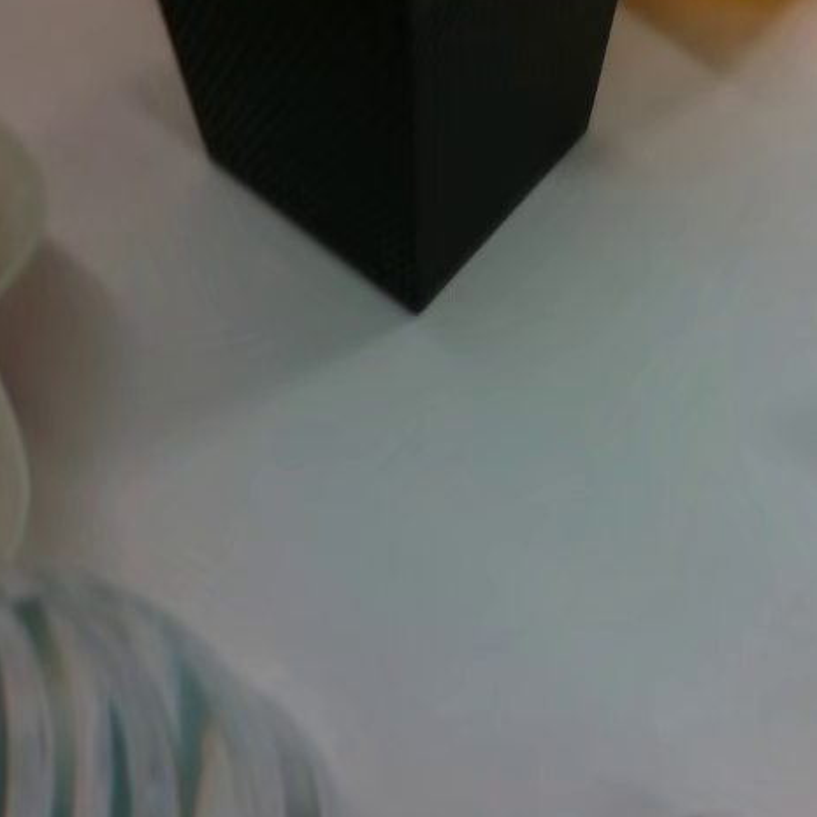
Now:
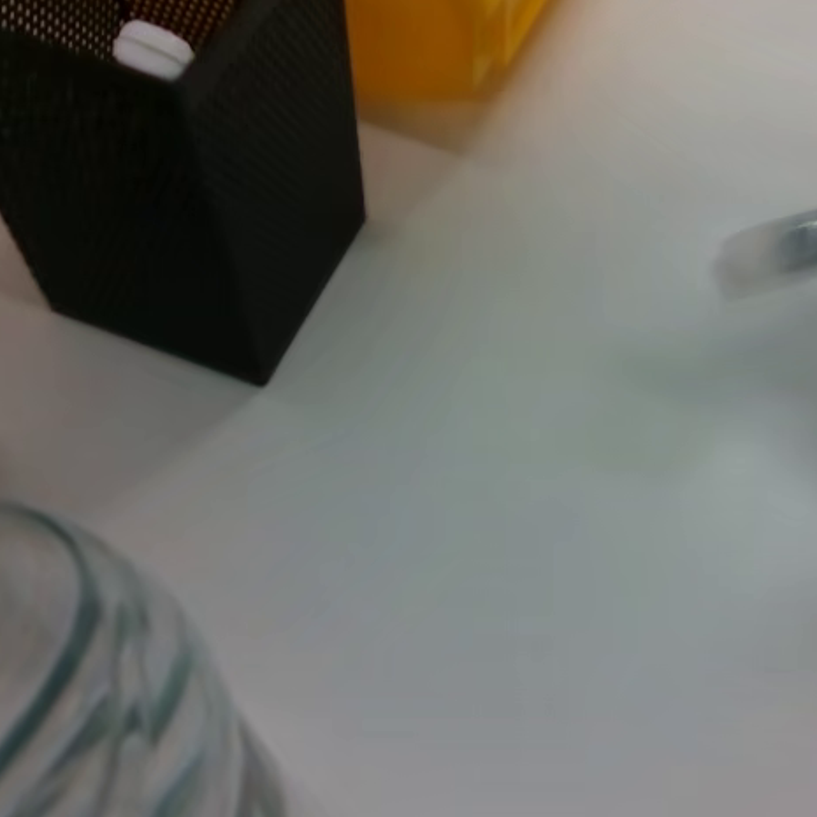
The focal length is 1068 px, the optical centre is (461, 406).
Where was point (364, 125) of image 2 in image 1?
[623, 10]
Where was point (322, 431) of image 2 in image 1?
[473, 383]
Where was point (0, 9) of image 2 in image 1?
out of view
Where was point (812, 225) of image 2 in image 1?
out of view
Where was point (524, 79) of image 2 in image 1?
out of view
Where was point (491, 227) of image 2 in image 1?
[734, 176]
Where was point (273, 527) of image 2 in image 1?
[391, 484]
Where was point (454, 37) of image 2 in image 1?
out of view
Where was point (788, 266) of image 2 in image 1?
out of view
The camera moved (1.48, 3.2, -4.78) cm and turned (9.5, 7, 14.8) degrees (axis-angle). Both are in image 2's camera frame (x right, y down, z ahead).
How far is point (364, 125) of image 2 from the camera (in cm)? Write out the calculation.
Same point in image 1: (623, 10)
Lens distortion: small
Without the rotation = (623, 10) rotated by (-9.5, -7, -14.8) degrees = (409, 191)
Parallax in y = 191 − 125 = 66 px
Pixels from centre = 191 − 406 = -215 px
Depth = (focal length × move down − pixels from centre × move ahead) ÷ parallax = (1068 × 3.2 − (-215) × (-4.78)) ÷ 66 = (3417.6 − 1027.7) ÷ 66 = 2389.9 ÷ 66 = 36.2 cm
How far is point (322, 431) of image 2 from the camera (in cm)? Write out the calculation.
Same point in image 1: (473, 383)
Lens distortion: small
Without the rotation = (473, 383) rotated by (-9.5, -7, -14.8) degrees = (359, 574)
Parallax in y = 574 − 431 = 143 px
Pixels from centre = 574 − 406 = 168 px
Depth = (focal length × move down − pixels from centre × move ahead) ÷ parallax = (1068 × 3.2 − 168 × (-4.78)) ÷ 143 = (3417.6 − (-803.04)) ÷ 143 = 4220.64 ÷ 143 = 29.5 cm
